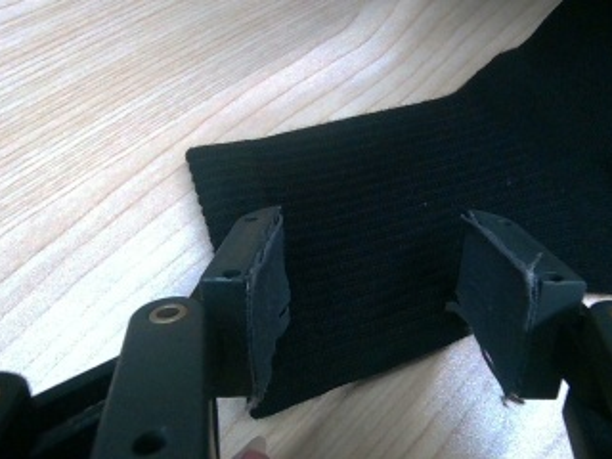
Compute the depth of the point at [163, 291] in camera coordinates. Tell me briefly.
That's 11.6 cm.
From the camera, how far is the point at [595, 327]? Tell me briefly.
6.0 cm, roughly.
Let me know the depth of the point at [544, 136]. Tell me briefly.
13.4 cm, roughly.
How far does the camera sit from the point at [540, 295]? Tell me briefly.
Looks like 6.6 cm.
